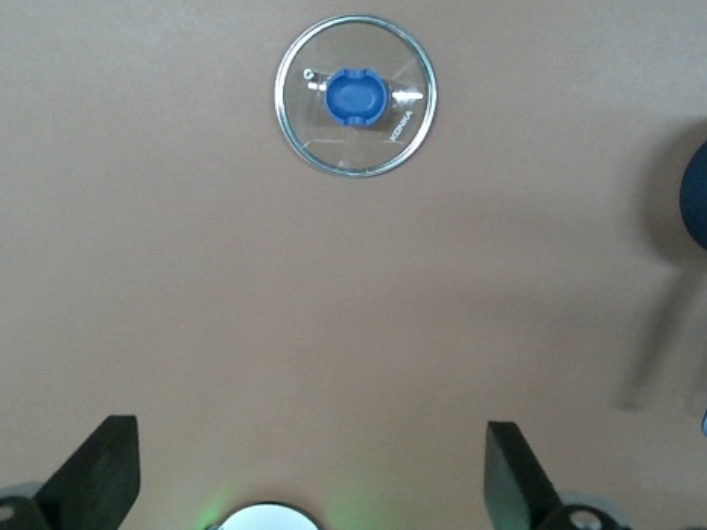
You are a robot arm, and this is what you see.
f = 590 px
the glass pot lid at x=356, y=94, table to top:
2.4 in
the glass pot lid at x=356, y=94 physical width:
6.8 in
